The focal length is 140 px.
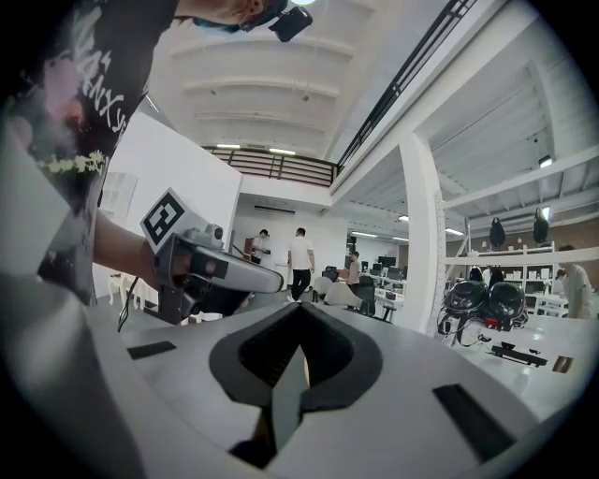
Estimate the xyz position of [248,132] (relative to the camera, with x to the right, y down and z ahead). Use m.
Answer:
(-2.328, -4.712, 5.247)

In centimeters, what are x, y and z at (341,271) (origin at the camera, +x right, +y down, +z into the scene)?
(125.6, 105.8, 422.8)

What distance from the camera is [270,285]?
15.4 cm

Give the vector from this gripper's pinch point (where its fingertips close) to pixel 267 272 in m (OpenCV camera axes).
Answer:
(-0.031, -0.013, 0.049)

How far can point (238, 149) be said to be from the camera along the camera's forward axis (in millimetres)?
3344

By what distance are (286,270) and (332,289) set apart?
2611 mm

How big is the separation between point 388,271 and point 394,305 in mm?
2959

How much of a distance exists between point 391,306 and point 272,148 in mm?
7325

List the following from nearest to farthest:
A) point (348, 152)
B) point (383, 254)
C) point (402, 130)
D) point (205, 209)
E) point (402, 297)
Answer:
point (402, 130), point (205, 209), point (402, 297), point (348, 152), point (383, 254)

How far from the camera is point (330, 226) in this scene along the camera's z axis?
180.01 inches

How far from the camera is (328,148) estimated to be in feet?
14.663

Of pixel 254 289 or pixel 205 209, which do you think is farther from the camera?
pixel 205 209

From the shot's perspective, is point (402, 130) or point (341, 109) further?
point (341, 109)

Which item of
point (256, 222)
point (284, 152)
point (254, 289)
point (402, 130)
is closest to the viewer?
point (254, 289)

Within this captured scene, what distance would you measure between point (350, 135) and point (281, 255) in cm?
485.5

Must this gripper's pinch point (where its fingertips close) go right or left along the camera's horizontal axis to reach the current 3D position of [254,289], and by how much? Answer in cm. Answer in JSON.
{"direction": "left", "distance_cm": 4.5}

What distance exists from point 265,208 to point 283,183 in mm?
956

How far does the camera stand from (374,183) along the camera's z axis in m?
2.455

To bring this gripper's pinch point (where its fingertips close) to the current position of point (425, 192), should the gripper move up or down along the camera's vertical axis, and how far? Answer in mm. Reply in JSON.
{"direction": "up", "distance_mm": 425}

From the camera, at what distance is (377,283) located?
4.851 m

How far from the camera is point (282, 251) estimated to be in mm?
4259

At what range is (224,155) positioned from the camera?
10.892ft

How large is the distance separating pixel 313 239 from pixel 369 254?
2.391 metres

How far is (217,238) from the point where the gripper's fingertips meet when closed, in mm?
160

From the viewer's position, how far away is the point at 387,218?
3.711m

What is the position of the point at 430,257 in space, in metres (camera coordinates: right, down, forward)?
(0.980, 0.151, 0.836)

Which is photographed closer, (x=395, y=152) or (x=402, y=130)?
(x=402, y=130)
